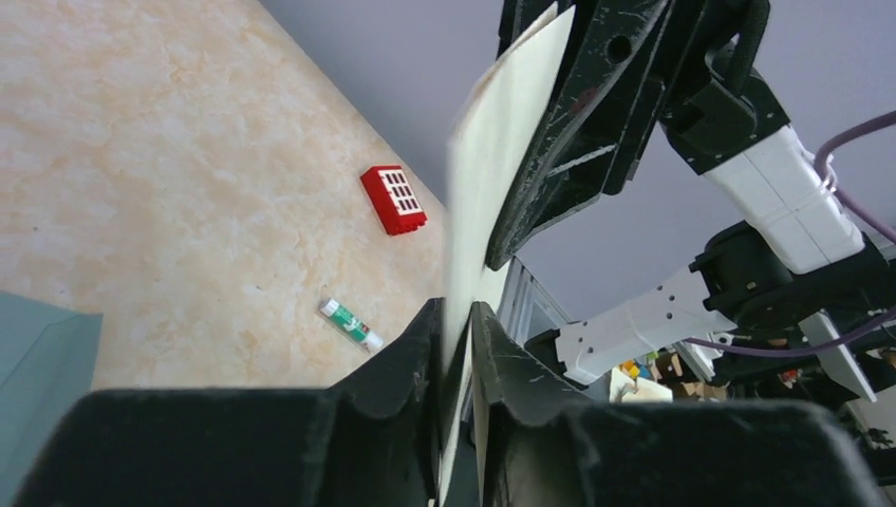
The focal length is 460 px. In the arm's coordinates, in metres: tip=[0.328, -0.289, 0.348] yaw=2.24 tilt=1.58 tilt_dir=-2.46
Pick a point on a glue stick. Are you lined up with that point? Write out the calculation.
Glue stick: at (356, 330)
Spot straight below the gripper: (147, 494)
Offset right in the picture ≈ 0.140 m
Offset up in the picture ≈ 0.195 m
Picture right, in the arm's axes = (cos(yaw), sin(yaw)) = (cos(2.24), sin(2.24)) = (-0.620, 0.784)
Picture up, in the arm's axes = (-sin(yaw), cos(yaw)) = (-0.784, -0.620)
Move = offset right × picture right + offset up × picture up = 0.140 × (-0.620, 0.784) + 0.195 × (-0.784, -0.620) = (-0.240, -0.011) m
Goal = tip + move = (0.328, -0.289) + (-0.240, -0.011) = (0.088, -0.300) m
Distance to move = √((-0.240)² + (-0.011)²) = 0.240 m
Lined up (within 0.02 m)? 0.240 ≥ 0.02, so no
